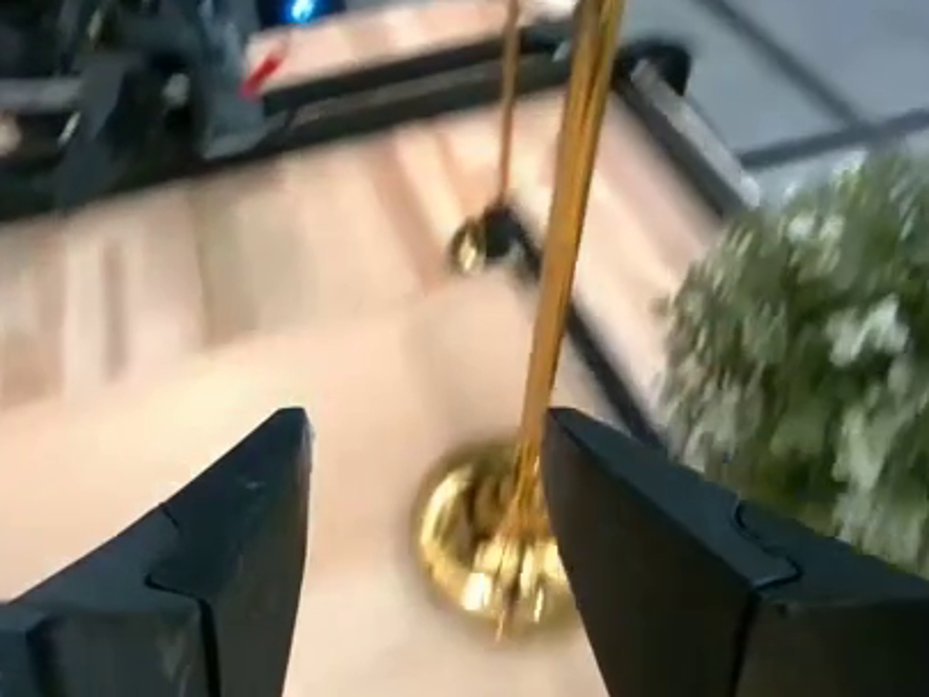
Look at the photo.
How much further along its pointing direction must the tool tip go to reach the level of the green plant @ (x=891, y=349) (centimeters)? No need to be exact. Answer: ~11 cm.
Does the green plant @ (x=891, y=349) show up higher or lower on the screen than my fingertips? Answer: Higher.
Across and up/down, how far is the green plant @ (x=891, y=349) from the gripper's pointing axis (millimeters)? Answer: Right: 143 mm, down: 28 mm.
